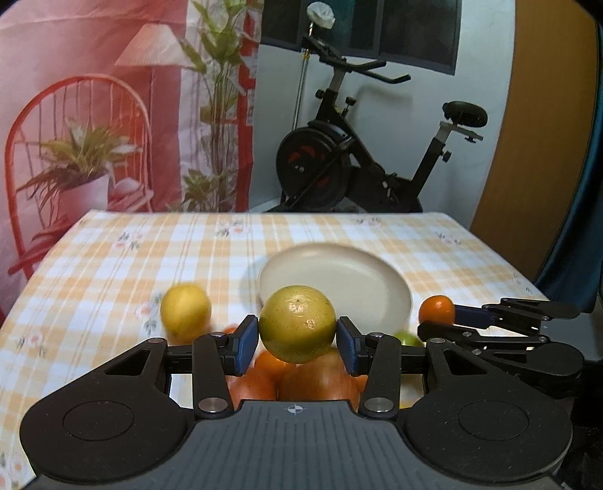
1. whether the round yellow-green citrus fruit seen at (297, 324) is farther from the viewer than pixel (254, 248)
no
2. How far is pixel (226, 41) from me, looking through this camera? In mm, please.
approximately 708 millimeters
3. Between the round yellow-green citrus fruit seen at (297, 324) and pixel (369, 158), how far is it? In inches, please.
approximately 50.3 inches
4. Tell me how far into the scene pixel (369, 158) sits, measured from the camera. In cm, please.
approximately 126.0 centimeters
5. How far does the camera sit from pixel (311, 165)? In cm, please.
approximately 144.4 centimeters
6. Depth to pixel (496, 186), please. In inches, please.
approximately 28.3 inches
